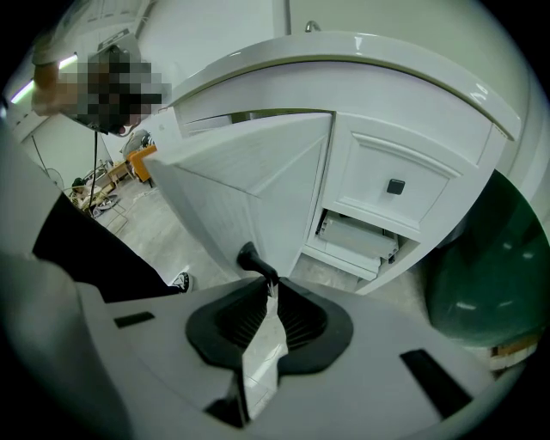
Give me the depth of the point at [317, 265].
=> around 62.2 cm
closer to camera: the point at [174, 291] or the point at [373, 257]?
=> the point at [373, 257]
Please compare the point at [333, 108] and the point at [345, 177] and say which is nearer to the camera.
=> the point at [333, 108]
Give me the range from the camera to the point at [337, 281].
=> around 55.8 cm
